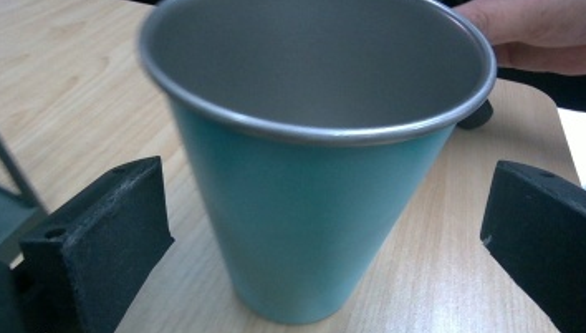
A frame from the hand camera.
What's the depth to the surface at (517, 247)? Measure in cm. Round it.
The camera is 8 centimeters from the surface at (517, 247).

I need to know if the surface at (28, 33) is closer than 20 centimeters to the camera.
no

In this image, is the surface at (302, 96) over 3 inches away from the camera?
yes

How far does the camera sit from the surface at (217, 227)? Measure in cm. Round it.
11 centimeters from the camera.

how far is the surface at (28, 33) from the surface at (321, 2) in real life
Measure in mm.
About 322 millimeters, straight-line.

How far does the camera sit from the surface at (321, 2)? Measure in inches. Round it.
It's roughly 5 inches from the lens.

